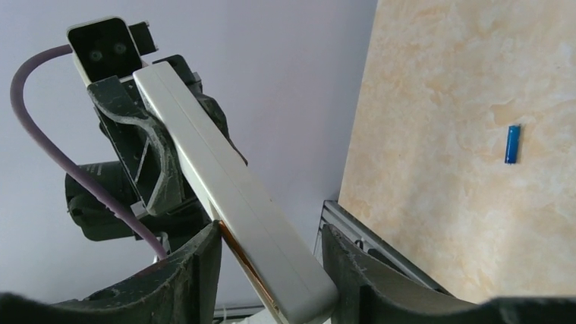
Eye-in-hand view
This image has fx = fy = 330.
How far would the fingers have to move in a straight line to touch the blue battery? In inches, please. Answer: It's 13.9 inches.
